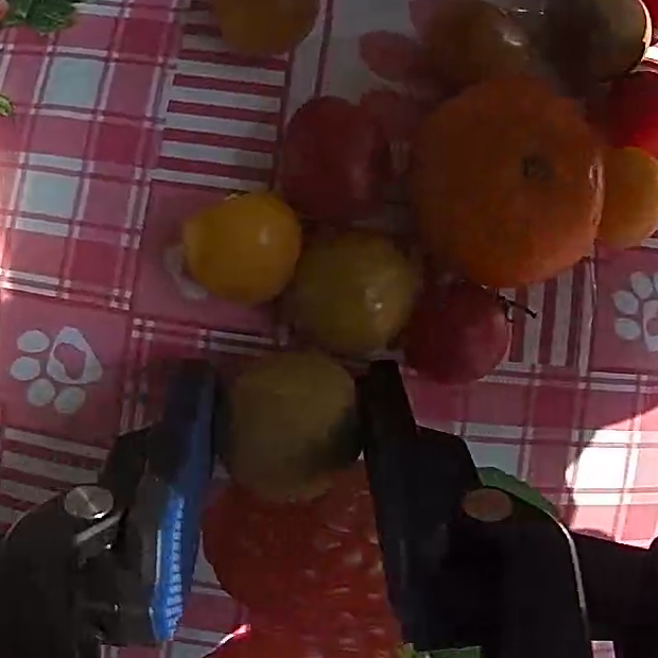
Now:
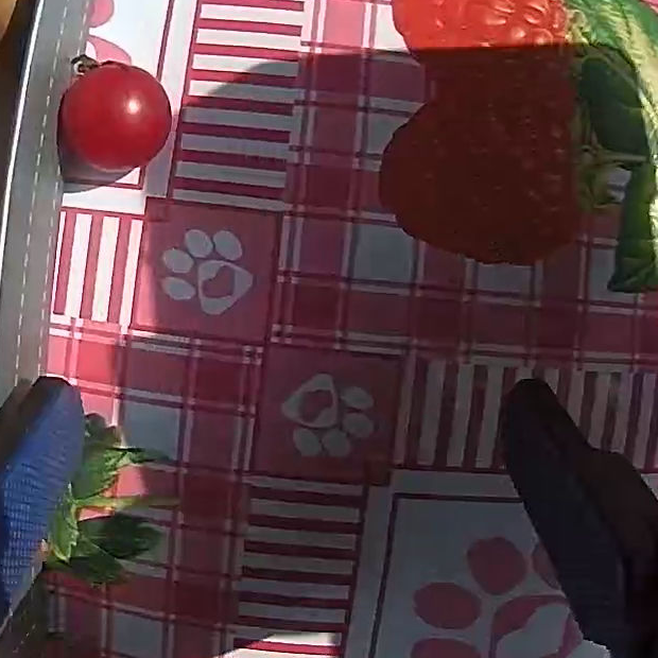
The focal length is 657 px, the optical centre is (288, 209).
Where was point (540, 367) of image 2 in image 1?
out of view
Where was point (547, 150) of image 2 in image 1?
out of view
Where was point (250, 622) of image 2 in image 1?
out of view
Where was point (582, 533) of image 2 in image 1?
on the gripper
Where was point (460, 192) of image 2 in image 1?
out of view
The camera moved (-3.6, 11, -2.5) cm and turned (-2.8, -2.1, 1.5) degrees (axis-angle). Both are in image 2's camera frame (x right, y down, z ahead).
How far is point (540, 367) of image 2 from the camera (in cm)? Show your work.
In image 1: out of view, so can't triangulate
Depth by eye: about 13.8 cm
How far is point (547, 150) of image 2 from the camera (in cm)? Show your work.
In image 1: out of view, so can't triangulate
Depth by eye: about 14.6 cm
